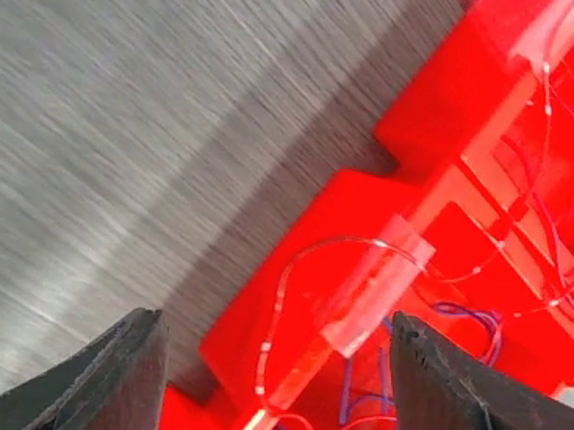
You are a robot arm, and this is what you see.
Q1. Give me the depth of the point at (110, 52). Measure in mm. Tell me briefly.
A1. The estimated depth of the point at (110, 52) from the camera is 227 mm.

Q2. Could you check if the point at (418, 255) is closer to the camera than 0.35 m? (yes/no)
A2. yes

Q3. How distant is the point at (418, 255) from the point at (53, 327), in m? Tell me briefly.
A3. Taking depth into account, the point at (53, 327) and the point at (418, 255) are 0.14 m apart.

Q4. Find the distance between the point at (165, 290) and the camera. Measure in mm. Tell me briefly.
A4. The camera is separated from the point at (165, 290) by 252 mm.

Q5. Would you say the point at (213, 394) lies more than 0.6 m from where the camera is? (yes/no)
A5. no

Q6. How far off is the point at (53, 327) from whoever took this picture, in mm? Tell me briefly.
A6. Relative to the camera, the point at (53, 327) sits at a depth of 237 mm.

